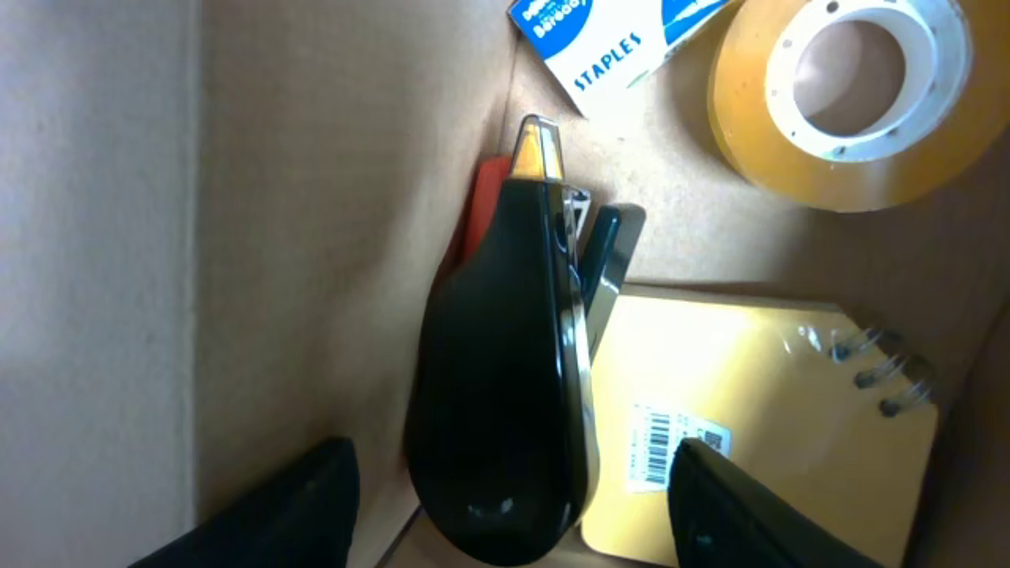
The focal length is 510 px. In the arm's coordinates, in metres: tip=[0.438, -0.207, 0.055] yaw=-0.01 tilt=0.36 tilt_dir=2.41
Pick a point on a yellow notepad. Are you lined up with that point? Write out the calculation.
Yellow notepad: at (758, 412)
Spot straight below the gripper: (521, 432)
Gap right in the image ≈ 0.052 m
Gap up in the image ≈ -0.004 m
Image right, in the arm's axes = (cos(yaw), sin(yaw)) = (cos(-0.01), sin(-0.01)) = (1.000, -0.010)
Image up, in the arm's axes = (-sin(yaw), cos(yaw)) = (0.010, 1.000)
Move = gap right · image right + gap up · image up = 0.052 · (1.000, -0.010) + (-0.004) · (0.010, 1.000) = (0.052, -0.005) m
Goal = tip + move = (0.438, -0.207) + (0.052, -0.005) = (0.490, -0.212) m
Length of the move = √(0.052² + (-0.005)²) = 0.052 m
Lined up (within 0.02 m)? 0.052 ≥ 0.02, so no
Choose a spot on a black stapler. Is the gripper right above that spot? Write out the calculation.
Black stapler: at (497, 379)
Spot straight below the gripper: (521, 432)
Gap right in the image ≈ -0.005 m
Gap up in the image ≈ 0.011 m
Image right, in the arm's axes = (cos(yaw), sin(yaw)) = (cos(-0.01), sin(-0.01)) = (1.000, -0.010)
Image up, in the arm's axes = (-sin(yaw), cos(yaw)) = (0.010, 1.000)
Move = gap right · image right + gap up · image up = -0.005 · (1.000, -0.010) + 0.011 · (0.010, 1.000) = (-0.005, 0.011) m
Goal = tip + move = (0.438, -0.207) + (-0.005, 0.011) = (0.433, -0.196) m
Length of the move = √((-0.005)² + 0.011²) = 0.012 m
Lined up (within 0.02 m)? 0.012 < 0.02, so yes
